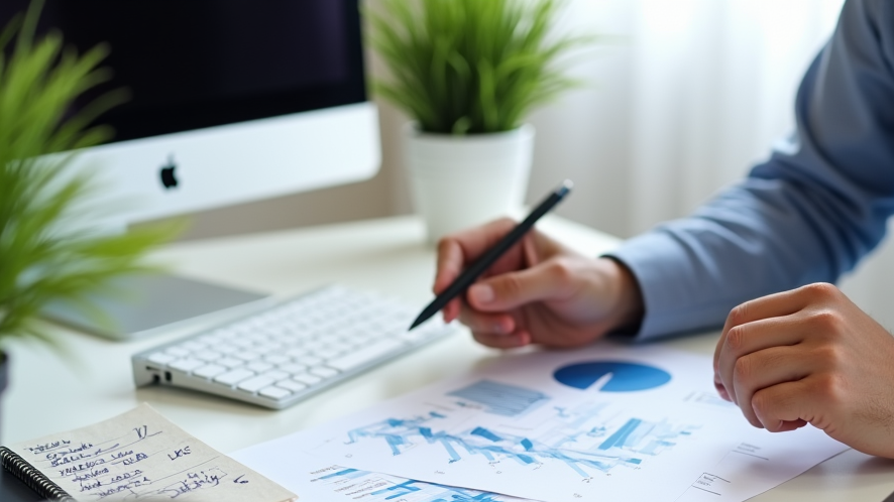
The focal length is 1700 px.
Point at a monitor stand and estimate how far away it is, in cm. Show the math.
Position in the image: (155, 305)
Edge pixels: (45, 316), (267, 295)
Size in the image = √((267 - 45)² + (316 - 295)²) = 223 px
Physical size ≈ 14.6 cm
Distance from the camera = focal length × physical size / size in the image = 1700 × 14.6 / 223 = 111.3 cm
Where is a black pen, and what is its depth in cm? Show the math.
Position in the image: (491, 255)
Edge pixels: (409, 330), (572, 182)
Size in the image = √((572 - 409)² + (330 - 182)²) = 220 px
Physical size ≈ 13.5 cm
Distance from the camera = focal length × physical size / size in the image = 1700 × 13.5 / 220 = 104.3 cm
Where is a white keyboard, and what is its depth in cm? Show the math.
Position in the image: (290, 347)
Edge pixels: (134, 375), (439, 319)
Size in the image = √((439 - 134)² + (375 - 319)²) = 310 px
Physical size ≈ 18.4 cm
Distance from the camera = focal length × physical size / size in the image = 1700 × 18.4 / 310 = 100.9 cm
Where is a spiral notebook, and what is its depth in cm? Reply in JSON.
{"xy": [150, 472], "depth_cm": 83.3}
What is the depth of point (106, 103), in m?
1.05
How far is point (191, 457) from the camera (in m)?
0.85
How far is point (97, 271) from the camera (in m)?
0.70
